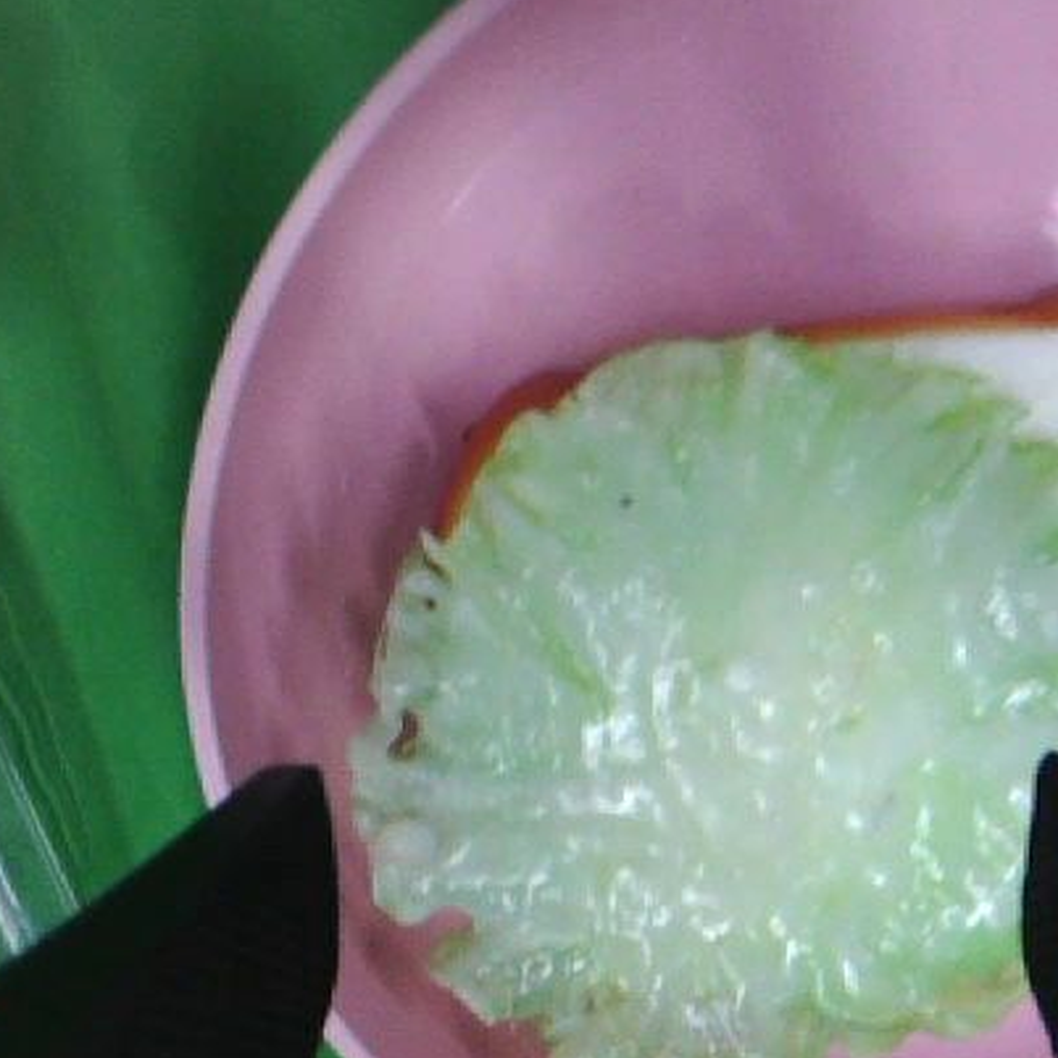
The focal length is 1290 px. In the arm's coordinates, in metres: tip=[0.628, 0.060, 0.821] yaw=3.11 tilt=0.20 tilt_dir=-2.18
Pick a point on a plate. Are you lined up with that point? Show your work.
Plate: at (643, 140)
Where the gripper would land: (617, 648)
Error right in the image: about 0.004 m
Error up in the image: about 0.070 m
Image right, in the arm's axes = (cos(yaw), sin(yaw)) = (cos(3.11), sin(3.11)) = (-1.000, 0.032)
Image up, in the arm's axes = (-sin(yaw), cos(yaw)) = (-0.032, -1.000)
Move = error right * image right + error up * image up = 0.004 * (-1.000, 0.032) + 0.070 * (-0.032, -1.000) = (-0.006, -0.070) m
Goal = tip + move = (0.628, 0.060) + (-0.006, -0.070) = (0.622, -0.010) m
Distance to move = sqrt((-0.006)^2 + (-0.070)^2) = 0.070 m
Lined up (within 0.02 m)? 0.070 >= 0.02, so no
